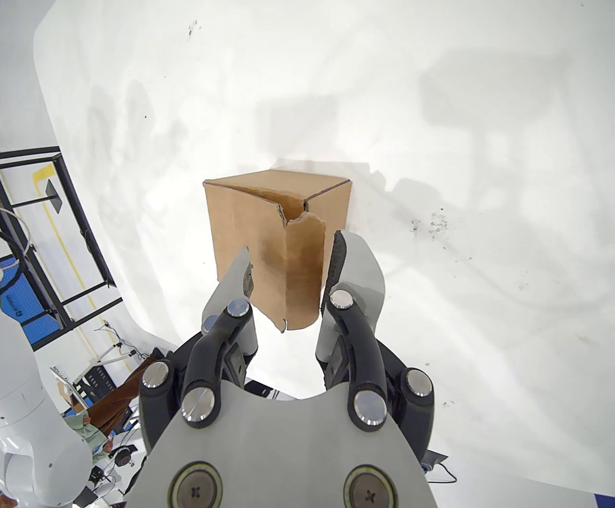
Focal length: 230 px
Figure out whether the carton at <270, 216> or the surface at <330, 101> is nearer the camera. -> The carton at <270, 216>
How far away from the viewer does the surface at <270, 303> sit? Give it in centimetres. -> 14.5 cm
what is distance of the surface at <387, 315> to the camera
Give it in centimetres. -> 21.8 cm
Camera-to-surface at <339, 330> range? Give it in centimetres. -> 7.6 cm
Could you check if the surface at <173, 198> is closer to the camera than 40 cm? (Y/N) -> Y
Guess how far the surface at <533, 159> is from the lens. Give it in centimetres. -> 12.6 cm
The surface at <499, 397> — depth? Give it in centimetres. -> 19.4 cm
